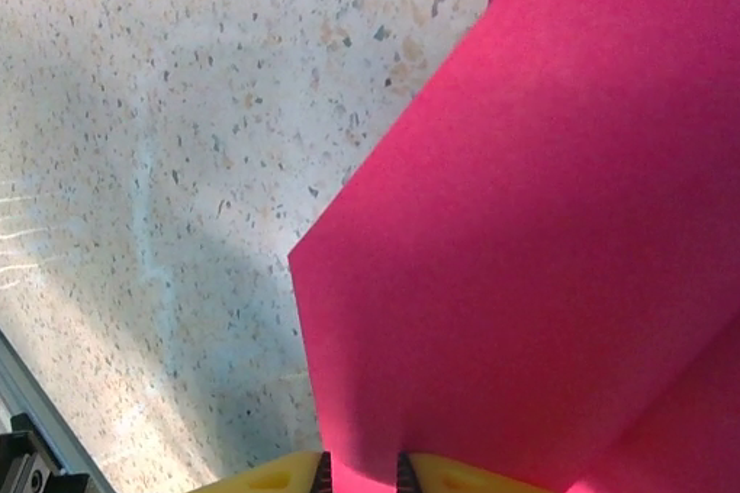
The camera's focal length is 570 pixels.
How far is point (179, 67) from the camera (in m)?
0.155
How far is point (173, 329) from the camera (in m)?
0.197
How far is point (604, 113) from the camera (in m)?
0.058
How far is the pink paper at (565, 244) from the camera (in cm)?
6.6
